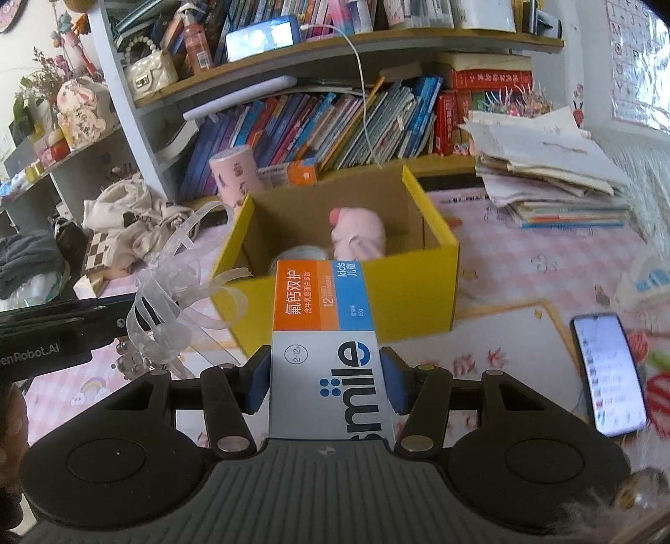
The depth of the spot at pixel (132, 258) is 23.4 in.
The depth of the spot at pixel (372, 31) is 18.3 in.
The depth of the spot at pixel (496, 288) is 14.5 in.
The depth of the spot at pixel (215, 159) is 20.2 in.
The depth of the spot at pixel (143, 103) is 19.8 in.
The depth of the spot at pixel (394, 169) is 16.9 in.
